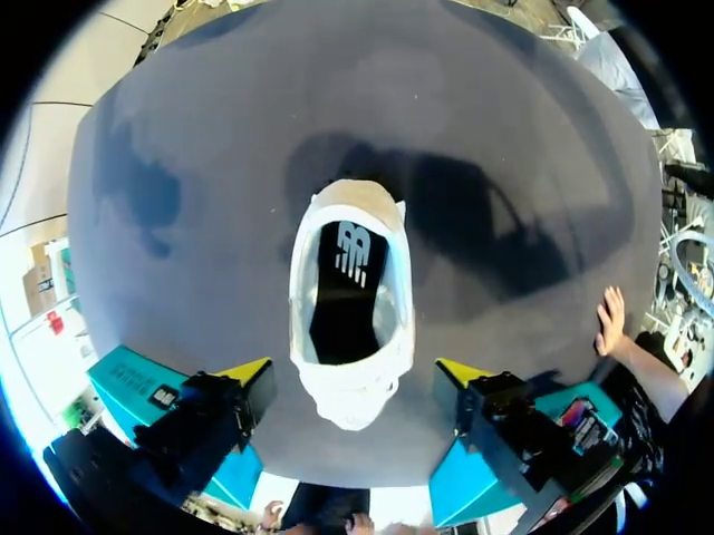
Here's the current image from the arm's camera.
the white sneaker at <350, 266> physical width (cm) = 9
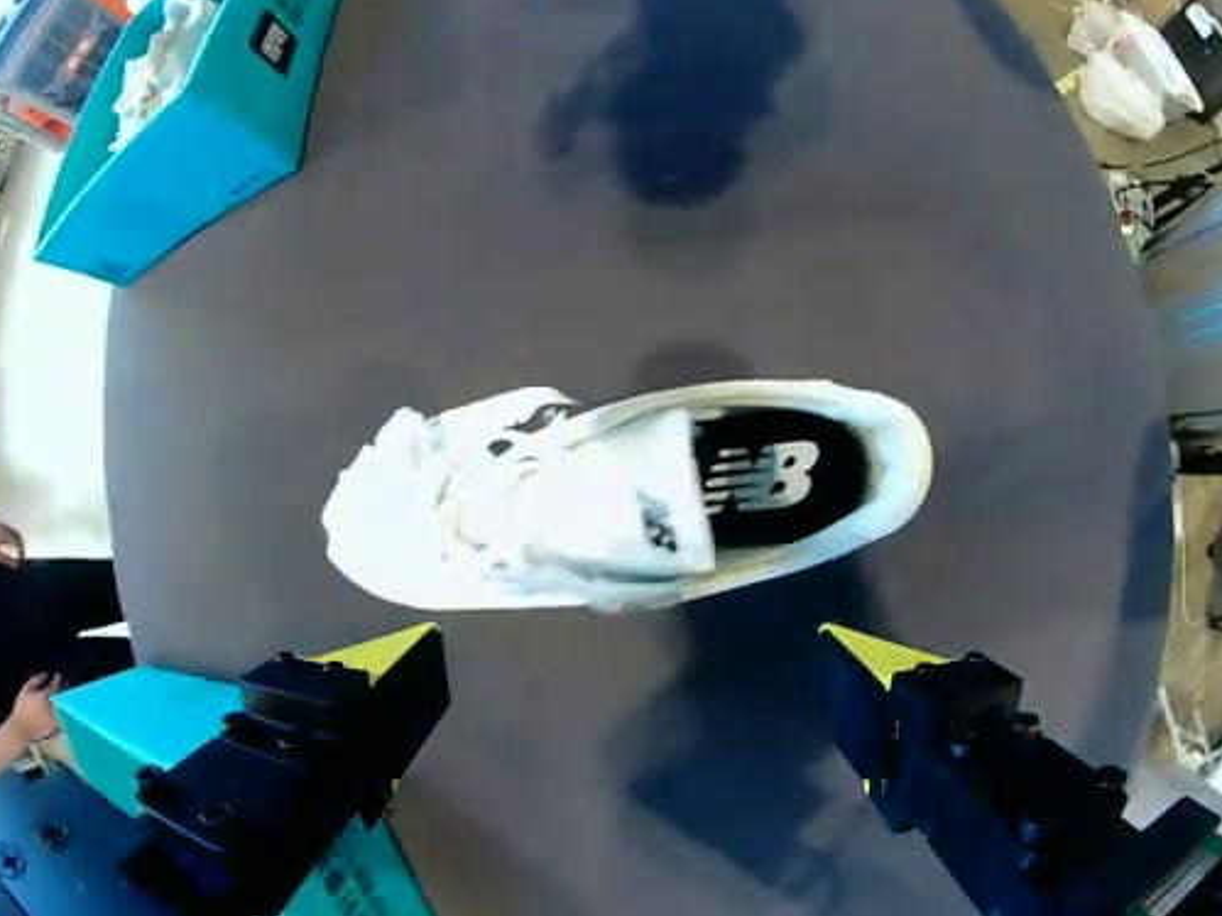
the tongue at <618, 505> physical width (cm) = 5
